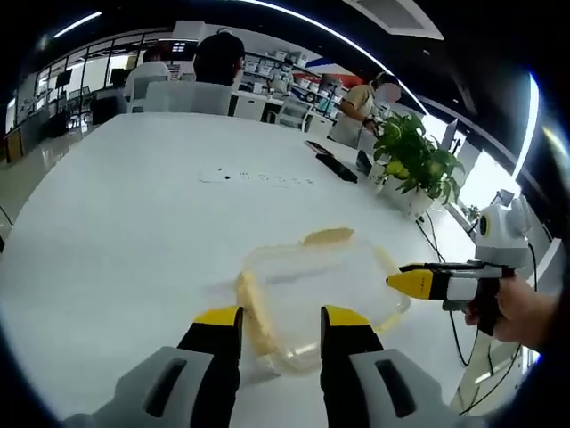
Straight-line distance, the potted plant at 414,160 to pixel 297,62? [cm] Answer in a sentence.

The potted plant at 414,160 and pixel 297,62 are 565.4 centimeters apart.

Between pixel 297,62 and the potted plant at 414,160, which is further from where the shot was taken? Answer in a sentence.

Looking at the potted plant at 414,160 and pixel 297,62, the one further back is pixel 297,62.

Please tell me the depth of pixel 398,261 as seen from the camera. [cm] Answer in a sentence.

As far as I can tell, pixel 398,261 is 34.0 centimeters from the camera.

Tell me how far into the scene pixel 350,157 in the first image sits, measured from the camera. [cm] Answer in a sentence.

Pixel 350,157 in the first image lies at roughly 88.8 centimeters from the camera.

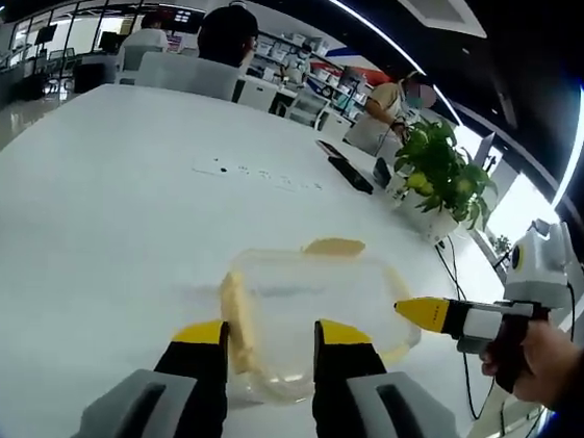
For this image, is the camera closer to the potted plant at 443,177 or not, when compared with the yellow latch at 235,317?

no

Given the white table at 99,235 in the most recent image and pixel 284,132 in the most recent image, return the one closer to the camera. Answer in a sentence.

Out of the white table at 99,235 in the most recent image and pixel 284,132 in the most recent image, closest to the camera is the white table at 99,235 in the most recent image.

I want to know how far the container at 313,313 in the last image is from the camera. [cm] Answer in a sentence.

In camera coordinates, the container at 313,313 in the last image has a depth of 20.6 centimeters.

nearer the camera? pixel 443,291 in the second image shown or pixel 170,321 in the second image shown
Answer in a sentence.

Of pixel 443,291 in the second image shown and pixel 170,321 in the second image shown, nearest the camera position is pixel 170,321 in the second image shown.

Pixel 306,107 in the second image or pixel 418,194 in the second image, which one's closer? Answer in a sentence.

Pixel 418,194 in the second image and pixel 306,107 in the second image differ in depth, and the closer of them is pixel 418,194 in the second image.

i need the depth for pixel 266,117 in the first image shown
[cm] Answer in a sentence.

Pixel 266,117 in the first image shown appears at a camera distance of 273.5 centimeters.

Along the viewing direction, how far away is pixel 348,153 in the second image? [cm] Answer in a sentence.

Pixel 348,153 in the second image appears at a camera distance of 92.6 centimeters.

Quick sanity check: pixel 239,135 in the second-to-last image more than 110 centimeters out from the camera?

no

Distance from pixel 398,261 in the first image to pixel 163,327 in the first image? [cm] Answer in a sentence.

Going straight from pixel 163,327 in the first image to pixel 398,261 in the first image covers 41.7 centimeters.

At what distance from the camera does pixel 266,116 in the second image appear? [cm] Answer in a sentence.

The distance between the lens and pixel 266,116 in the second image is 81.7 centimeters.

